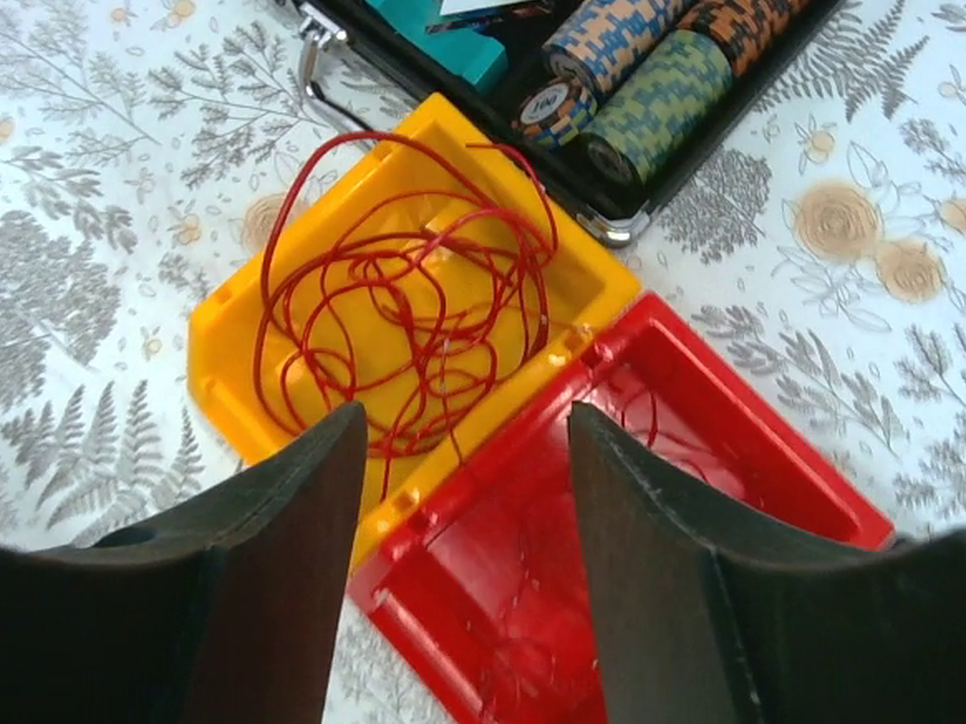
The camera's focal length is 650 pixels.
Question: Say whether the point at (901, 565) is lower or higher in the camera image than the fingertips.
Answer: Lower.

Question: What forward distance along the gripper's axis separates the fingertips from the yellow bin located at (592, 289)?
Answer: Around 10.0 centimeters.

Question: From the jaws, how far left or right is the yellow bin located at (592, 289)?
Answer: 4.9 centimeters to the right.

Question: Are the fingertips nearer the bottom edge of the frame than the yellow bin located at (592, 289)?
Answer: Yes.

